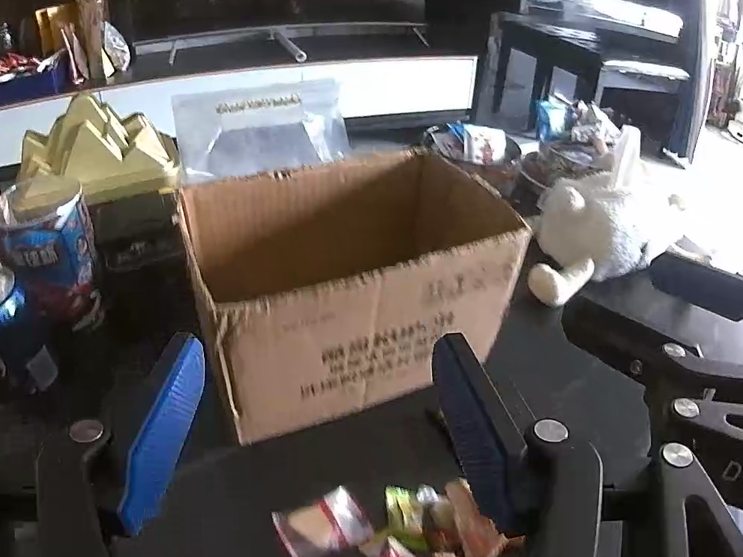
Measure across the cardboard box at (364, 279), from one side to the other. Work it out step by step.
Real size ≈ 20.4 cm
Opposite edges: (339, 163), (391, 397)
Size in pixels = sqrt((391 - 339)^2 + (397 - 163)^2) = 240 px
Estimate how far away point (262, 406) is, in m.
0.304
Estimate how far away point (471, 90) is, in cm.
161.9
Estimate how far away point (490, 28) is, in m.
1.493
